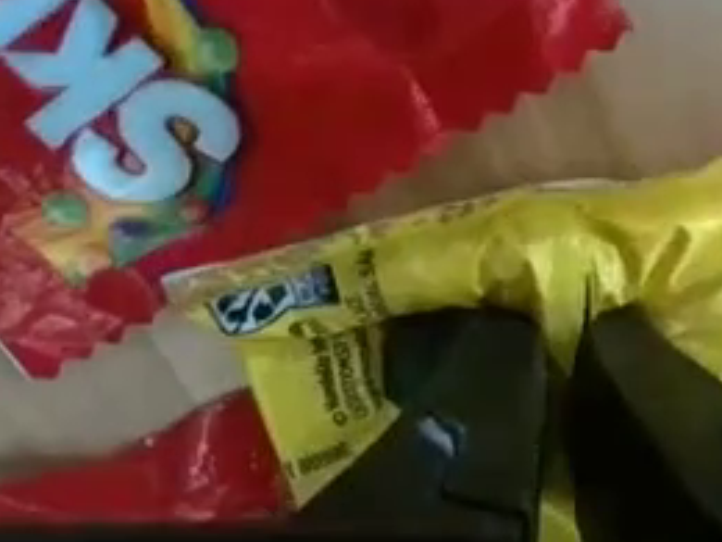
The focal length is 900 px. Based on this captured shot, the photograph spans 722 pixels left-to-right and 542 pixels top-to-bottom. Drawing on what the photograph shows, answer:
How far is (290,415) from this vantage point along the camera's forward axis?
102mm

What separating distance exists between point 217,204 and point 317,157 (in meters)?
0.011

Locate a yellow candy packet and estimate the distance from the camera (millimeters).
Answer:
(712, 290), 94 millimeters

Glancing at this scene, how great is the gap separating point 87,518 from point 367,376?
3.7 centimetres

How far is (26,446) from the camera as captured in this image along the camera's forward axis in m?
0.113

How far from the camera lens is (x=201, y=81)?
88 mm

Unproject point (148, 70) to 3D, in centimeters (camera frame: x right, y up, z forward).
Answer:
(-2.0, 1.9, 8.7)

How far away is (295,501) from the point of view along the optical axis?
0.350 ft

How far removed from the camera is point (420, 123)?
91 millimetres

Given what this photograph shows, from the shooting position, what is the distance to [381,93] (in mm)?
89

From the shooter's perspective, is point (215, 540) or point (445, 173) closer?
point (215, 540)

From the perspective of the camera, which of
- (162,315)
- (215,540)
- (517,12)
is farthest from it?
(162,315)

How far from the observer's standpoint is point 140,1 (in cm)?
8.4

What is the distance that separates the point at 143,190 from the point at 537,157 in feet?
0.140

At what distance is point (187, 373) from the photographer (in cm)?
11.0

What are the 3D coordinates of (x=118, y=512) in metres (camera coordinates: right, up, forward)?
(-0.027, -0.027, 0.109)

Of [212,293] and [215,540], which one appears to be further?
[212,293]

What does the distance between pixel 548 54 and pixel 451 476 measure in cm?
4.5
